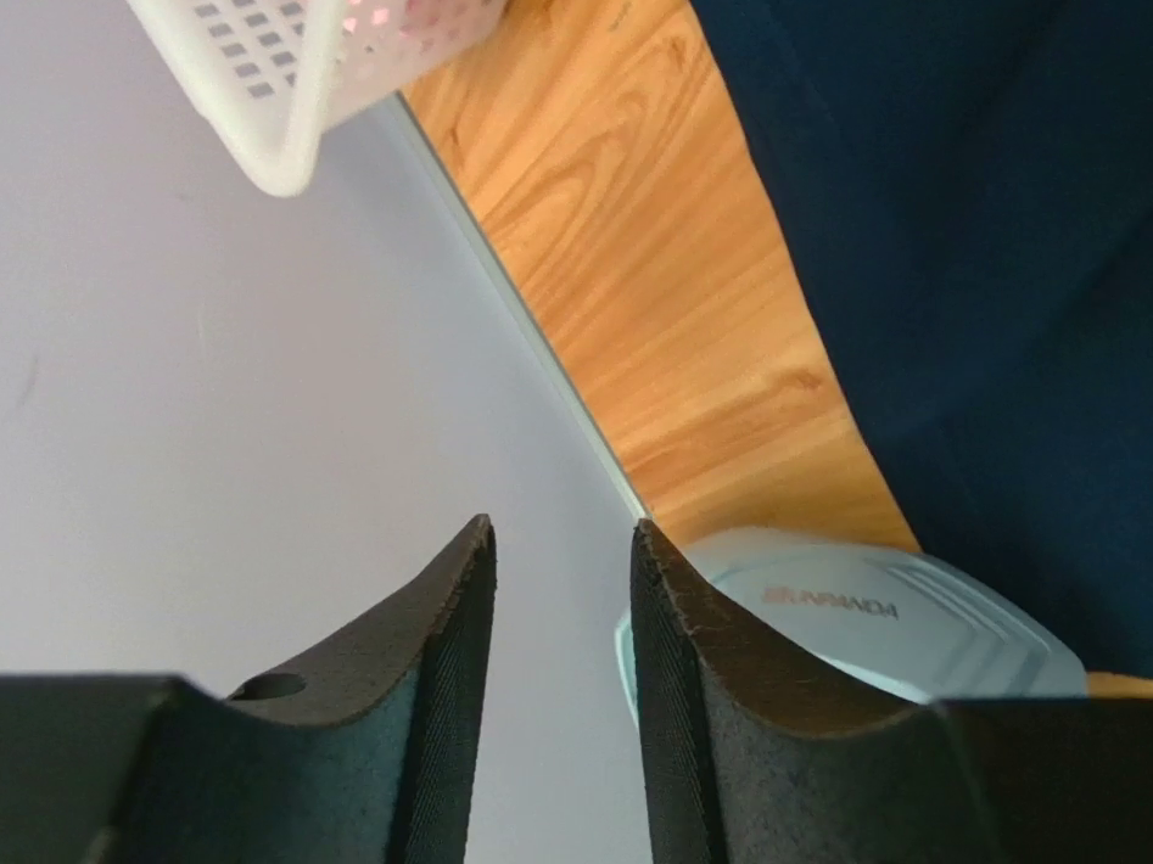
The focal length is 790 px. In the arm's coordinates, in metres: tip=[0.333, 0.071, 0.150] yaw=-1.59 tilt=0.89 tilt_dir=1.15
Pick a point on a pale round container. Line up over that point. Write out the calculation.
Pale round container: pixel (874, 618)
Going straight down, the gripper lands at: (925, 335)
Gap right in the image ≈ 0.028 m (measured in the arm's xy plane; from this camera angle, the point appears left of the landing spot)
Gap up in the image ≈ -0.058 m
Image right, in the arm's axes = (cos(yaw), sin(yaw)) = (cos(-1.59), sin(-1.59)) = (-0.019, -1.000)
Image up, in the arm's axes = (-sin(yaw), cos(yaw)) = (1.000, -0.019)
Move = gap right × image right + gap up × image up = 0.028 × (-0.019, -1.000) + (-0.058) × (1.000, -0.019) = (-0.059, -0.027) m
Goal = tip + move = (0.333, 0.071) + (-0.059, -0.027) = (0.274, 0.044) m
Distance to move = √((-0.059)² + (-0.027)²) = 0.065 m
Lined up to begin with (within 0.02 m)? 0.065 ≥ 0.02, so no
